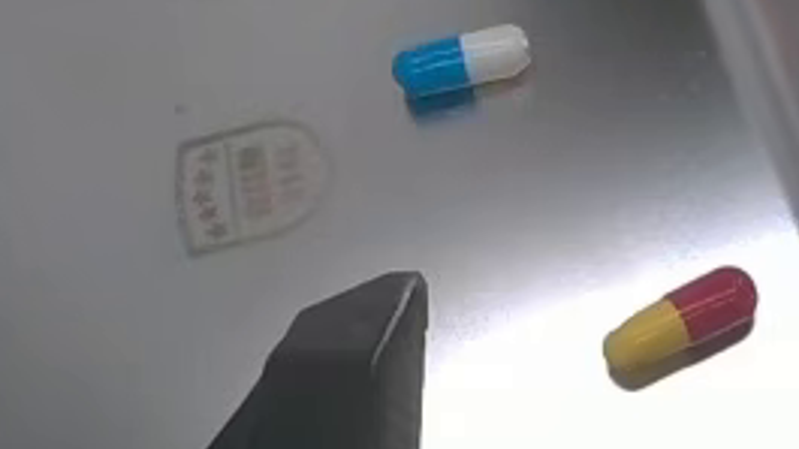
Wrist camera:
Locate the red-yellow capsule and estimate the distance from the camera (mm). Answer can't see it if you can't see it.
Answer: (x=679, y=323), 144 mm
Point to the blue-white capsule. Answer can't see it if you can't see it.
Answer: (x=459, y=61)
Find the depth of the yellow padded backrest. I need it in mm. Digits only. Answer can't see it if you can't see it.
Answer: can't see it
